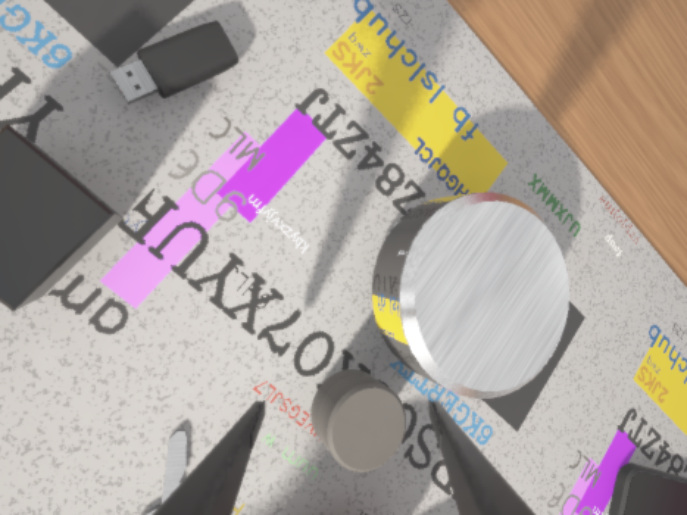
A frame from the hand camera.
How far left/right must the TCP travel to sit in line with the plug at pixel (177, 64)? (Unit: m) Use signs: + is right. -0.063
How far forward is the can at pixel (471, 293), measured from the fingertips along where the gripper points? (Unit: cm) 2.6
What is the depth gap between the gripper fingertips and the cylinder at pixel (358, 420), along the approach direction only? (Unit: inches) 0.5
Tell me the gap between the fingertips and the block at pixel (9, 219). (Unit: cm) 12.0
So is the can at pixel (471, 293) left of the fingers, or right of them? right
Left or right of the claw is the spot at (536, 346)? right
